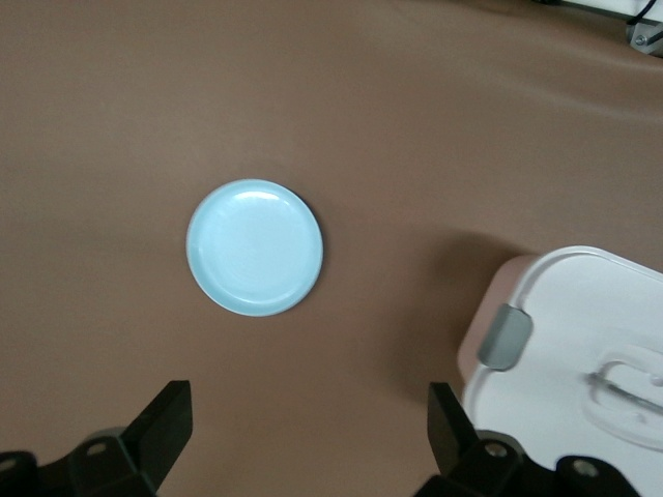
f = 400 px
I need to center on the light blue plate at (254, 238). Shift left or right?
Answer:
left
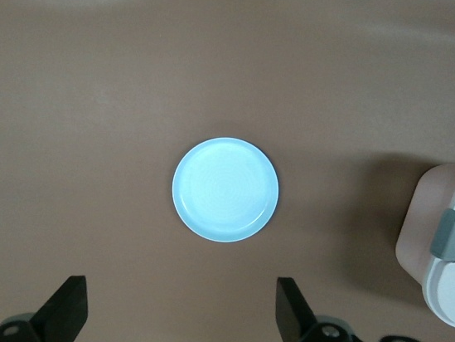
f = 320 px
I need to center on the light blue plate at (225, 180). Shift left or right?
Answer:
right
